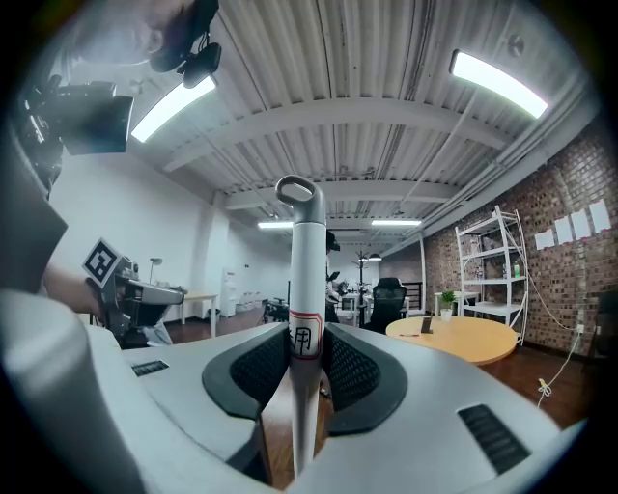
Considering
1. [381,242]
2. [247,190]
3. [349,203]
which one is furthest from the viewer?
[381,242]

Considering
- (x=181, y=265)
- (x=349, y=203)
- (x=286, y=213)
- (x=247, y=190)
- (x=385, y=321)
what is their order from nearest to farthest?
(x=385, y=321), (x=181, y=265), (x=247, y=190), (x=349, y=203), (x=286, y=213)

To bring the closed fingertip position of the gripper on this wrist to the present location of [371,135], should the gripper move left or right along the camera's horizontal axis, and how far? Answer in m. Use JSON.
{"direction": "right", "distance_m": 0.930}

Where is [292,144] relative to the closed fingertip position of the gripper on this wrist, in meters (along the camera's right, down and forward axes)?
(-0.251, -1.638, 1.924)

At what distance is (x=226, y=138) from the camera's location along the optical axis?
153.1 centimetres

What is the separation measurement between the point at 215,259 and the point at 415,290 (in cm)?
626.5

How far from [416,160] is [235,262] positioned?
521.2cm

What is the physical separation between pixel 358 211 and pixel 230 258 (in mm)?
4169

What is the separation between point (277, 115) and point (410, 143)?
1996mm

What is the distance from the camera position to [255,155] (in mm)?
2258

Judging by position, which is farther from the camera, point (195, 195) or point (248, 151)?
point (195, 195)

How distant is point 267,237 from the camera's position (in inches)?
245.98

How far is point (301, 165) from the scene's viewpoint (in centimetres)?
252.1

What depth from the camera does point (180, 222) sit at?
247.8 cm

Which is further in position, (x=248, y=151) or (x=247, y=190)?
(x=247, y=190)

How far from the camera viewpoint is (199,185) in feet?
9.13

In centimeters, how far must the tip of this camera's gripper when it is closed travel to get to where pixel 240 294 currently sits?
517.8

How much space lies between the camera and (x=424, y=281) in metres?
4.03

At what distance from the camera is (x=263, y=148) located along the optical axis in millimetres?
2094

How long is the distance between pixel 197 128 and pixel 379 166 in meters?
3.08

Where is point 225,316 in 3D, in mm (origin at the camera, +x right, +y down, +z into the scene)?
(-2225, 1942, 3382)

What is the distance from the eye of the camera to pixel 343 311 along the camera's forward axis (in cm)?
447.4

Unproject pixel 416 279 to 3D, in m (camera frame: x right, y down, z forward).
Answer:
(3.935, 1.262, 4.538)

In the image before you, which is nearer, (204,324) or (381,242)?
(204,324)

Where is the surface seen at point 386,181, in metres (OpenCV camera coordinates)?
(1.627, -1.309, 2.693)

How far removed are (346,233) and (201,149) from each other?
487.5 cm

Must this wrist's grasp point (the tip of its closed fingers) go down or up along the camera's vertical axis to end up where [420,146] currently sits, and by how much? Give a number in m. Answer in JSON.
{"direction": "up", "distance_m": 1.635}
